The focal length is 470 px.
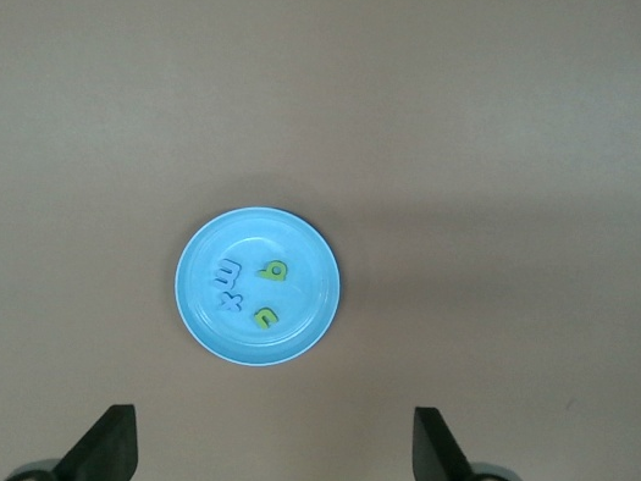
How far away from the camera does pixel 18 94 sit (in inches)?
21.22

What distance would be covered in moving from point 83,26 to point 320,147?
303 millimetres

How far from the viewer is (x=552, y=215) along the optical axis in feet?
2.027

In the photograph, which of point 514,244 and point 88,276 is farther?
point 514,244

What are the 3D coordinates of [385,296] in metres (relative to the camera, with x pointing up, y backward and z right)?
(-0.072, -0.615, 0.083)

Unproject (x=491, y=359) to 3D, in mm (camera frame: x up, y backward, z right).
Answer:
(-162, -642, 231)

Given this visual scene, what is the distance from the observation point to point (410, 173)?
0.593 m

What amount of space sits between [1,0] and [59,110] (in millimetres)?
129

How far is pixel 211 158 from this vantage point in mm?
569

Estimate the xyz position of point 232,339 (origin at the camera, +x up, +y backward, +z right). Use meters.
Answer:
(-0.127, -0.597, -0.112)

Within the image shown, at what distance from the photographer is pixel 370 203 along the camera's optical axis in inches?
23.41

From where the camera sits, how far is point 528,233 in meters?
0.619

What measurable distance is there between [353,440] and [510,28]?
56.2cm

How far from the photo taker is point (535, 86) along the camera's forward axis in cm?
59.0

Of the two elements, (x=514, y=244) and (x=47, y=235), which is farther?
(x=514, y=244)

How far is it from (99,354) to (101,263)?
0.122 metres

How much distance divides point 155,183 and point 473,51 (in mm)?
413

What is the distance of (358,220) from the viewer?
1.958 ft

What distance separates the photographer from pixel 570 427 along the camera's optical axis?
668 mm

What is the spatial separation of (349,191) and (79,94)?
33.8cm

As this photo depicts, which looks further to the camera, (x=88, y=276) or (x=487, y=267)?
(x=487, y=267)
